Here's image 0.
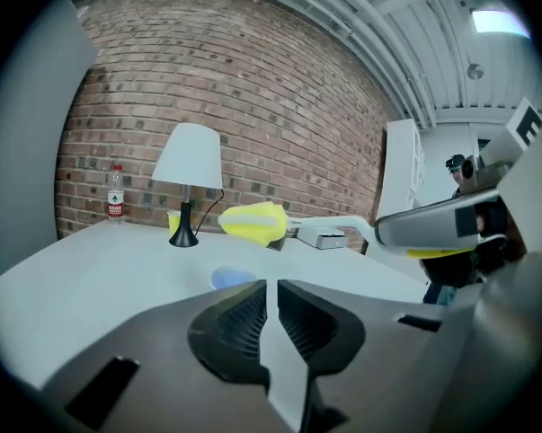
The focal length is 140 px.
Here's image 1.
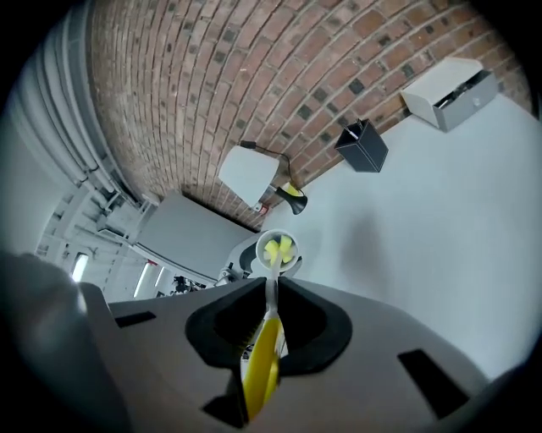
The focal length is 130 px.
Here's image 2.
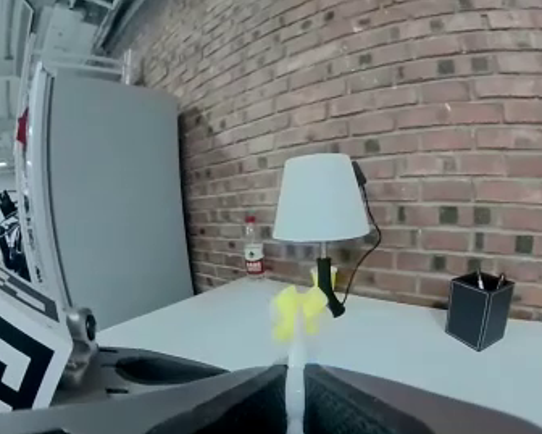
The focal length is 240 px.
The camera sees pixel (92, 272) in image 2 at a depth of 722 mm.
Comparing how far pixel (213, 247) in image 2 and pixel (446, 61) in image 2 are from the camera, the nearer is pixel (446, 61) in image 2.
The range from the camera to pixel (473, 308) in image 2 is 321 mm.
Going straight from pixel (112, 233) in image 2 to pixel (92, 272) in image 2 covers 152 mm.
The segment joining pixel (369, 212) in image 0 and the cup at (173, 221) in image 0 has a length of 1442 mm.
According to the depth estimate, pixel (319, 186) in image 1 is 516 mm from the camera.
